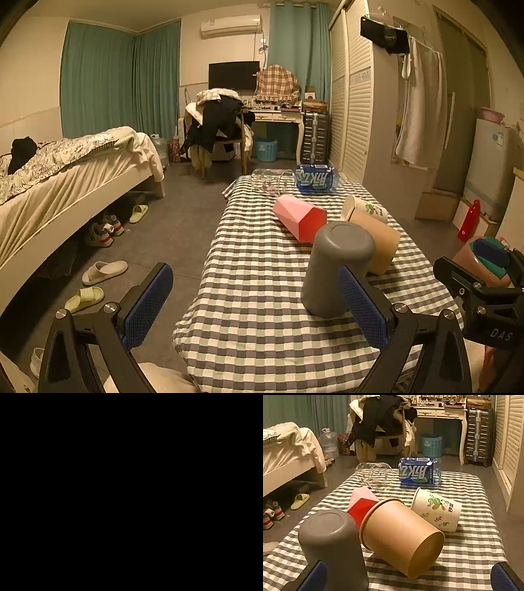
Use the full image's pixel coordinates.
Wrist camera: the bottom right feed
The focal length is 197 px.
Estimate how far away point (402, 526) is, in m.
0.24
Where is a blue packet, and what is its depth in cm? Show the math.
Location: (419, 476)
Endpoints: (398, 472), (441, 472)
Size in the image = 441 - 398 = 43 px
True size ≈ 10.7 cm
Depth = focal length * true size / size in the image = 197 * 10.7 / 43 = 49.0 cm
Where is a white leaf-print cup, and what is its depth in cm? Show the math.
Location: (437, 509)
Endpoints: (412, 502), (459, 519)
Size in the image = sqrt((459 - 412)^2 + (519 - 502)^2) = 50 px
True size ≈ 8.1 cm
Depth = focal length * true size / size in the image = 197 * 8.1 / 50 = 31.9 cm
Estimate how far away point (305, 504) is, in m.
1.47
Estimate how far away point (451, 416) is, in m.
2.12
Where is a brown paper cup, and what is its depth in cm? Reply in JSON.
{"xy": [403, 538], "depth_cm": 22.7}
